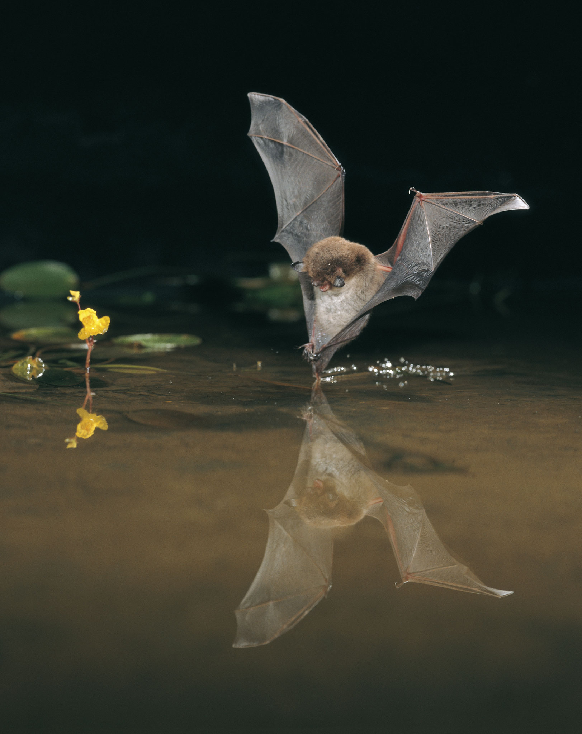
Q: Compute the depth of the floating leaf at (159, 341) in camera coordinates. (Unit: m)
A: Maybe 0.620 m.
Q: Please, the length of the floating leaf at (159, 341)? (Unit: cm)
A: About 5.3 cm, I think.
